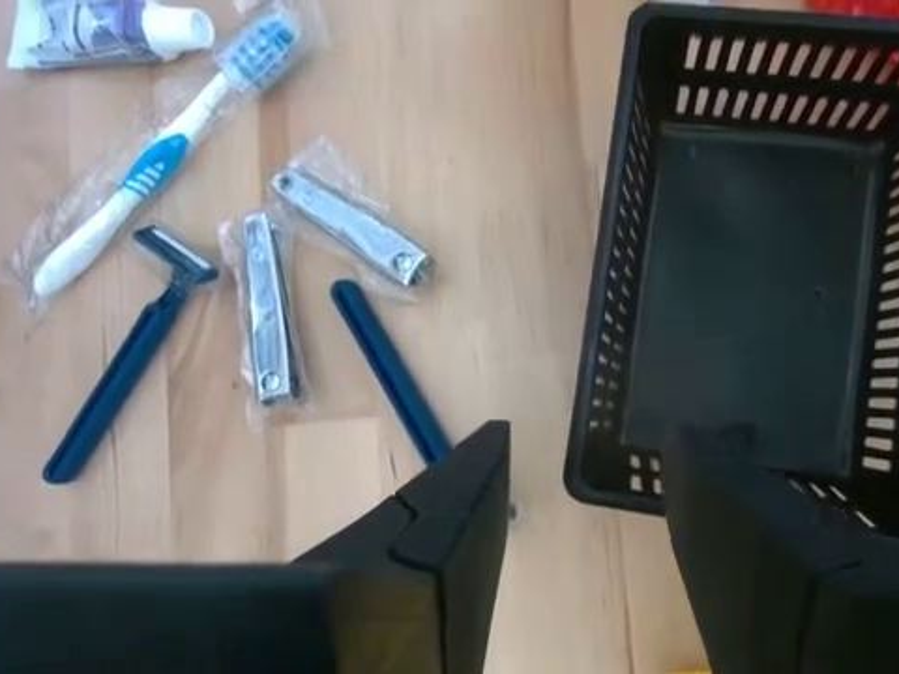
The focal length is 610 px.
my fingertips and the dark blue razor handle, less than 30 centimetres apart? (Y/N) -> Y
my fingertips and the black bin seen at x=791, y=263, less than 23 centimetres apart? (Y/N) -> Y
